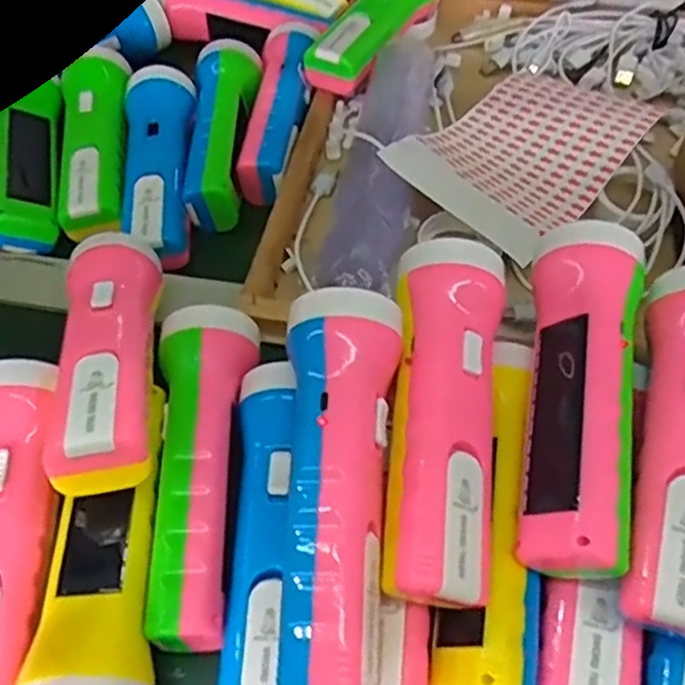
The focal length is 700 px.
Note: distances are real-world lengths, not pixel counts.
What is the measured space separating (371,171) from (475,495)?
0.243m

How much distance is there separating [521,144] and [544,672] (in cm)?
35.6

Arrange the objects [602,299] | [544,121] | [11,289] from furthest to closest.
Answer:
[544,121] → [11,289] → [602,299]

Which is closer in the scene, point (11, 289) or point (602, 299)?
point (602, 299)

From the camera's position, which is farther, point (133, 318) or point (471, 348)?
point (133, 318)

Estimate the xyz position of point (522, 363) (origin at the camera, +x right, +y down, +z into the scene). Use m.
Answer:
(0.089, 0.010, 0.345)

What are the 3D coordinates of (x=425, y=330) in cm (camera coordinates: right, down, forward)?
(3.8, -0.5, 32.3)

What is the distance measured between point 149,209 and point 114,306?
0.110m

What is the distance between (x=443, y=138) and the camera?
50.3 cm

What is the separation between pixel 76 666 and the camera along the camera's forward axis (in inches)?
10.96

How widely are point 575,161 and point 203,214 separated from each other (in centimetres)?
26.0

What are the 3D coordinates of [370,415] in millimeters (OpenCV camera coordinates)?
(12, 31, 300)

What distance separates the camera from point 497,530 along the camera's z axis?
29.8cm

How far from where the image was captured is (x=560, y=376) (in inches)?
13.23

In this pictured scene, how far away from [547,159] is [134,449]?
35.0cm

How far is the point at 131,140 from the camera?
19.29 inches

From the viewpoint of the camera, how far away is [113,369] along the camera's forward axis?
31.9cm

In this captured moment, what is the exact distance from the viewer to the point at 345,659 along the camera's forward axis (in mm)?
250

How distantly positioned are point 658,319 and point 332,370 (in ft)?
0.529

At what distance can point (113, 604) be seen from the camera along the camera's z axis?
290 millimetres

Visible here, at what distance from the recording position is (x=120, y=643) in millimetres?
287

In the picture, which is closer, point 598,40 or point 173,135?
point 173,135

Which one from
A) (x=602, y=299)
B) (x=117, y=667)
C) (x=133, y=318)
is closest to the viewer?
(x=117, y=667)
